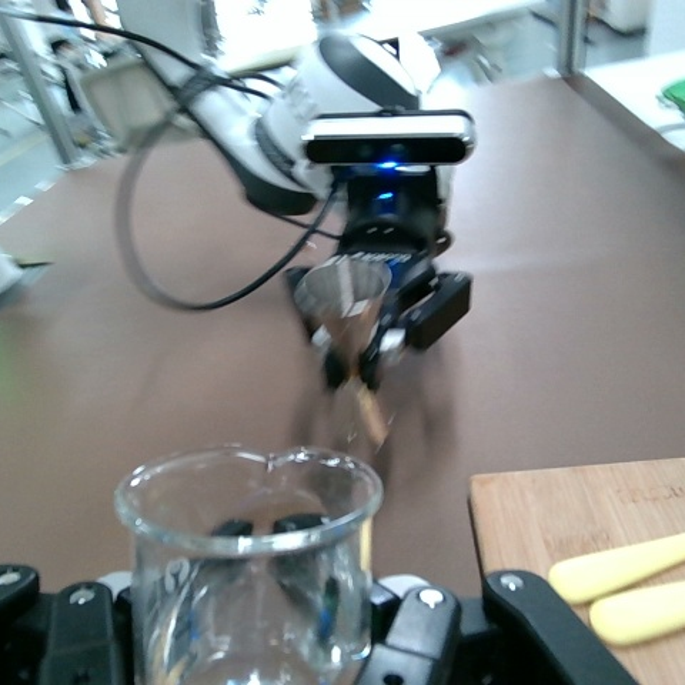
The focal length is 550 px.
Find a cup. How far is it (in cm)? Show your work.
Location: (253, 578)
Edges: (133, 565), (368, 565)
Span in pixels = 368 - 133 = 235 px
True span: about 5.1 cm
Distance from the camera = focal length * true span / span in pixels = 550 * 5.1 / 235 = 11.9 cm
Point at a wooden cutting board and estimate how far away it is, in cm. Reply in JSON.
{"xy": [538, 520], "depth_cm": 32.8}
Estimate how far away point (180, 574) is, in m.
0.111
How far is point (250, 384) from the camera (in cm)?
52.1
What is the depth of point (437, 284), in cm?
34.8
